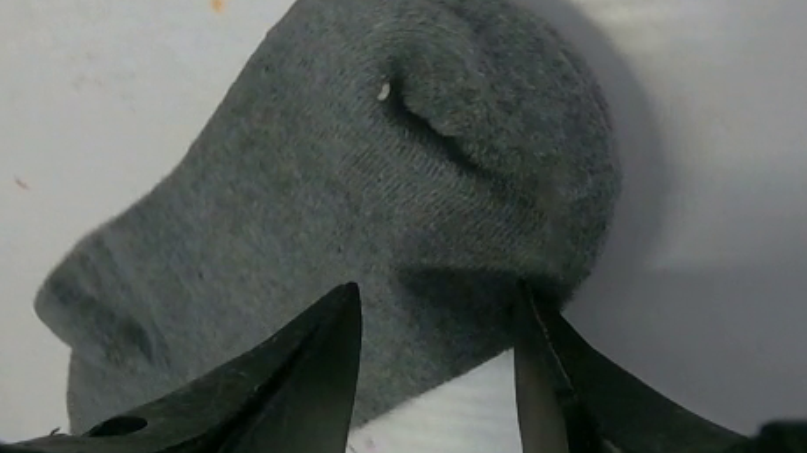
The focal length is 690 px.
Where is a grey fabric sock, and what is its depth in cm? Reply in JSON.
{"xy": [407, 144], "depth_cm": 14.8}
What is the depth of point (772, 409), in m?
0.14
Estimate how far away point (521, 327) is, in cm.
13.2
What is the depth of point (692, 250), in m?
0.14
